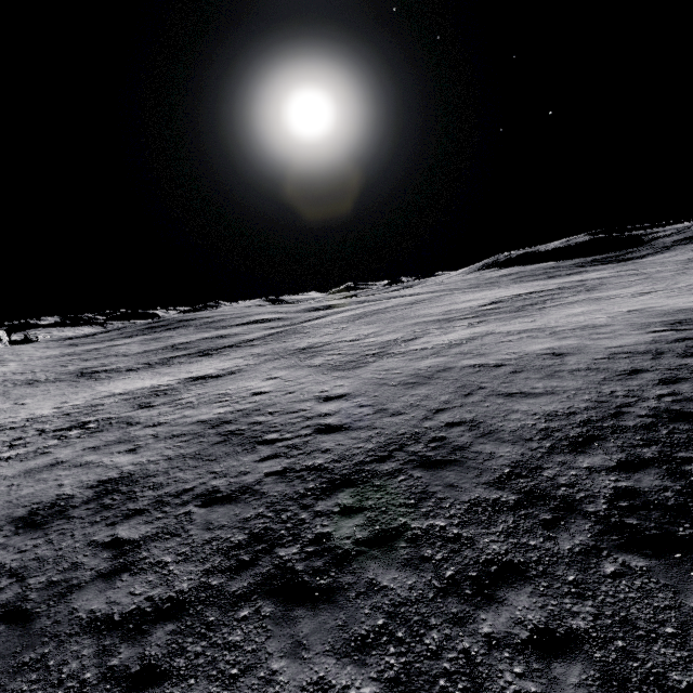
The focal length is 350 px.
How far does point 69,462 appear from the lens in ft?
46.4

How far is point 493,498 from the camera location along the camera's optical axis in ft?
23.1

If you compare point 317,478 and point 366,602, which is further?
point 317,478

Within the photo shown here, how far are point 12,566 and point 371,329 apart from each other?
88.6 feet

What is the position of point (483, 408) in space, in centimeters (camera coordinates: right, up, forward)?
(418, -190, 1059)

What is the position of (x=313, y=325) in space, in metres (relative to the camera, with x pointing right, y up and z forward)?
(-4.50, 2.88, 47.22)

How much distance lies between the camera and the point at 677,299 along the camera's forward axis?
60.1ft

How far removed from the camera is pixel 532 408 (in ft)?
32.3

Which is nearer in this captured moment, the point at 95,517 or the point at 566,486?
the point at 566,486

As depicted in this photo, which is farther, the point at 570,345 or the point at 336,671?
the point at 570,345

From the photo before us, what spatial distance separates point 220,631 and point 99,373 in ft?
151

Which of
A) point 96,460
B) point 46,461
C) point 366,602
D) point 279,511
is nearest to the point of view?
point 366,602

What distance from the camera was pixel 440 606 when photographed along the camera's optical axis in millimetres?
5273

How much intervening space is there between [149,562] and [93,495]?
16.4 feet

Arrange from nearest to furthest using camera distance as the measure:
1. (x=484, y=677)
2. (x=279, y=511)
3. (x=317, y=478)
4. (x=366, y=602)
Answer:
(x=484, y=677)
(x=366, y=602)
(x=279, y=511)
(x=317, y=478)

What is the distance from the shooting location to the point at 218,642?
5527 millimetres

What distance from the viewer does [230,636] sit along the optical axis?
5.59 meters

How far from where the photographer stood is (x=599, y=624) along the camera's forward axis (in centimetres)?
456

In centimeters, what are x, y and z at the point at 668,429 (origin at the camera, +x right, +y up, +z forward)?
(709, -182, 762)

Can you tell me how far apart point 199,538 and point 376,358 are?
13.4m

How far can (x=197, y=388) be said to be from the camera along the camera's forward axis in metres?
24.5

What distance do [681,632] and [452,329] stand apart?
19686mm

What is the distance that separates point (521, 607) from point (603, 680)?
1.06m
